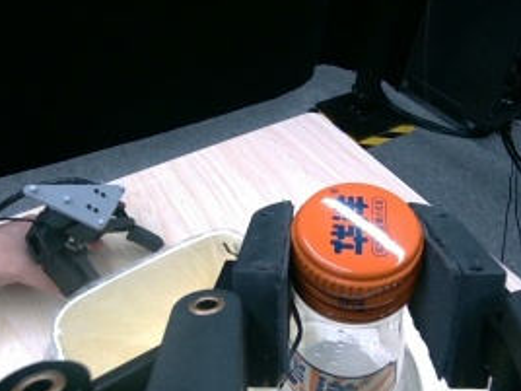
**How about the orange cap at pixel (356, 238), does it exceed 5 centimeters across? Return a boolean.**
False

